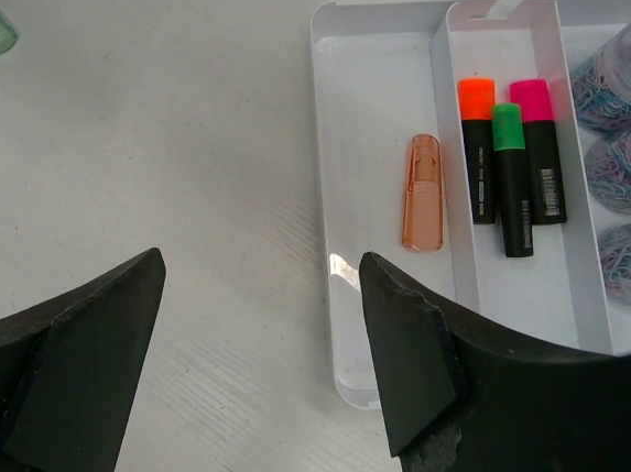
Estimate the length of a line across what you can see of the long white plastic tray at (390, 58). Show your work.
Real size ≈ 17.4 cm
Edges: (323, 206), (589, 197)
Size in the image = √((589 − 323)² + (206 − 197)²) = 266 px
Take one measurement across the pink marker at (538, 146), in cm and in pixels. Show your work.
Real size ≈ 10.4 cm
Edges: (527, 81), (553, 224)
Size in the image = √((553 − 527)² + (224 − 81)²) = 145 px
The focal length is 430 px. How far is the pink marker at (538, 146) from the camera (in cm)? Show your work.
Distance = focal length × real size / size in the image = 430 × 10.4 / 145 = 30.8 cm
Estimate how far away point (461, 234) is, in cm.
28.5
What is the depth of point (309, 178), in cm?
32.0
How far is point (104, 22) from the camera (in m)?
0.35
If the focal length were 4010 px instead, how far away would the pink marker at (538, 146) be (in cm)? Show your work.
Distance = focal length × real size / size in the image = 4010 × 10.4 / 145 = 287.6 cm
